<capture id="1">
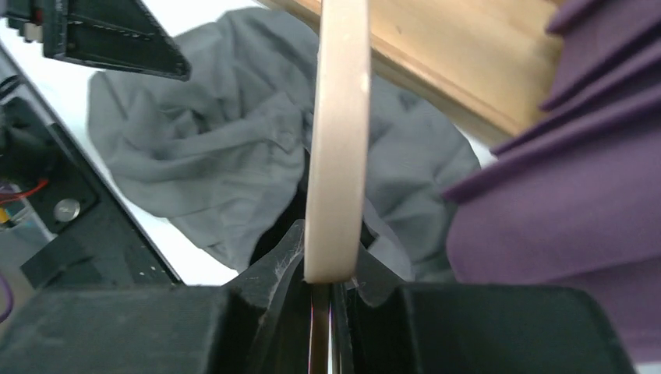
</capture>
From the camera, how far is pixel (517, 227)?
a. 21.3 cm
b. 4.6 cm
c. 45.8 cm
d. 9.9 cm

a. 21.3 cm

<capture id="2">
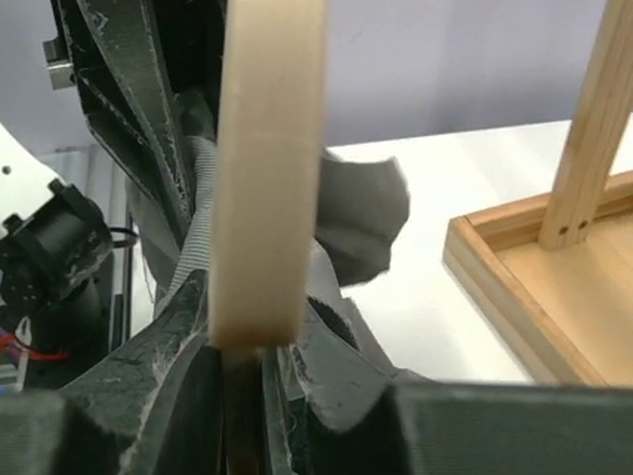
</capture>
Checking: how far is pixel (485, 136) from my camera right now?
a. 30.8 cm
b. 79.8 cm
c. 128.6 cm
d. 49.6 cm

b. 79.8 cm

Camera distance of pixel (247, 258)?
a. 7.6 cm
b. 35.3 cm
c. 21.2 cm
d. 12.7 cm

a. 7.6 cm

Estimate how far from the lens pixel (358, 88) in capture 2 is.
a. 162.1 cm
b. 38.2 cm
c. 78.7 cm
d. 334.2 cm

c. 78.7 cm

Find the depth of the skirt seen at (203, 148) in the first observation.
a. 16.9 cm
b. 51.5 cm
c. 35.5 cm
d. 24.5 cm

c. 35.5 cm

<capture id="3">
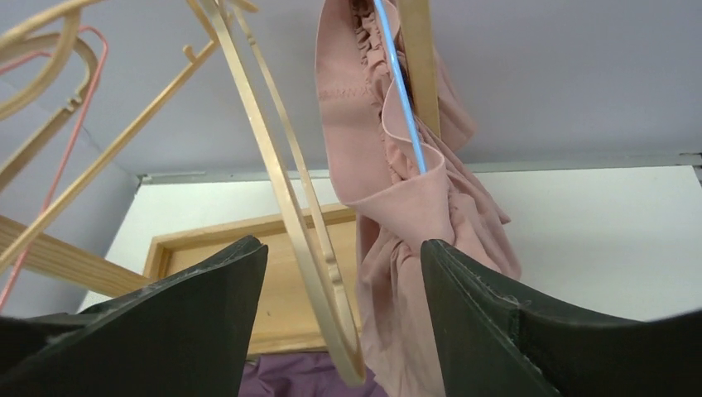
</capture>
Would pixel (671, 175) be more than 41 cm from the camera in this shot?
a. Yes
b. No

a. Yes

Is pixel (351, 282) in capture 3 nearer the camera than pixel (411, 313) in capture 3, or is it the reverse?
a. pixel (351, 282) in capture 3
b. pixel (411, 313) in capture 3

b. pixel (411, 313) in capture 3

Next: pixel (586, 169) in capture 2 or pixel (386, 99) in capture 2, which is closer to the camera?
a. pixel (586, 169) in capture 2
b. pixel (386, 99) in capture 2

a. pixel (586, 169) in capture 2

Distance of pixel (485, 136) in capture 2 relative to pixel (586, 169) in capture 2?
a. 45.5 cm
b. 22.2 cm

b. 22.2 cm

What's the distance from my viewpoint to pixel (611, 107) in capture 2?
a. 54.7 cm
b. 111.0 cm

a. 54.7 cm

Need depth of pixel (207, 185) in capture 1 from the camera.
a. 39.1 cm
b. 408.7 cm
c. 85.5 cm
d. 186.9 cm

a. 39.1 cm

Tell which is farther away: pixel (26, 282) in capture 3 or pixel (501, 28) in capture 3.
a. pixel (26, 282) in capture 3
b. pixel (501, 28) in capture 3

a. pixel (26, 282) in capture 3

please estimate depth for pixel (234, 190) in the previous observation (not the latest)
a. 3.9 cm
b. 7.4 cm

b. 7.4 cm

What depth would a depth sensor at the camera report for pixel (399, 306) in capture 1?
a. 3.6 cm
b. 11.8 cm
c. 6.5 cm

a. 3.6 cm

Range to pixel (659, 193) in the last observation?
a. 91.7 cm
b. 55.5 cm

b. 55.5 cm

